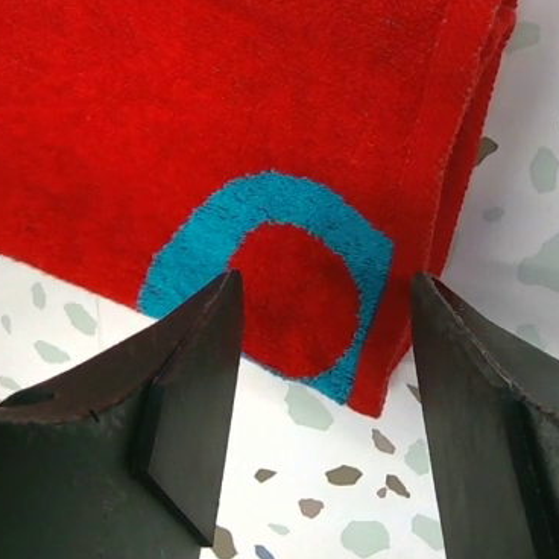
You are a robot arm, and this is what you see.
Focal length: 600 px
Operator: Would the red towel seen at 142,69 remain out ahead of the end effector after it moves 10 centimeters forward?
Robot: No.
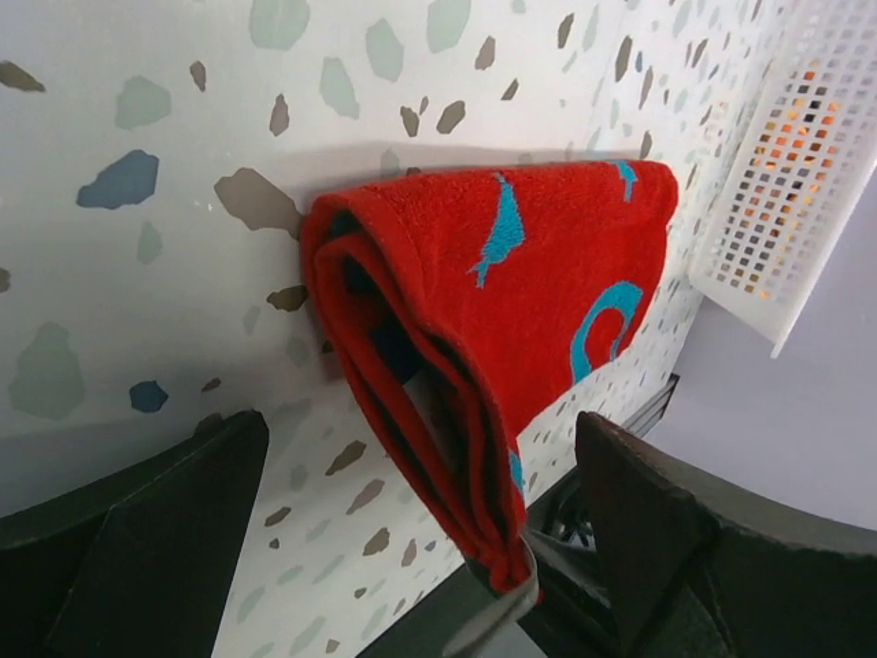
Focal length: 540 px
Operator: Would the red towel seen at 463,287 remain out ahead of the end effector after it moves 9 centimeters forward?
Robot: No.
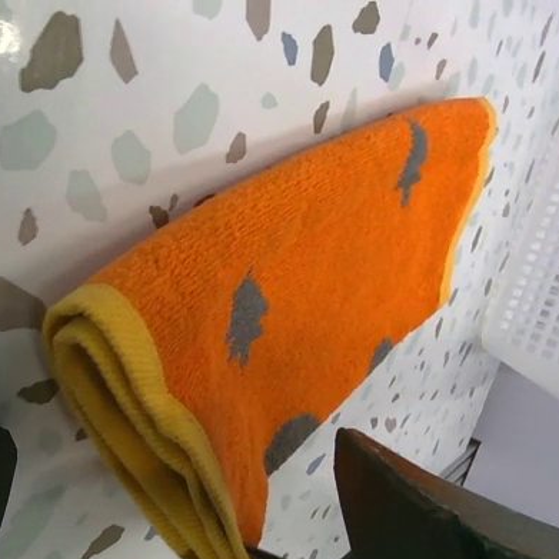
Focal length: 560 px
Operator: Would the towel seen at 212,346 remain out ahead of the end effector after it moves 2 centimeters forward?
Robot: Yes.
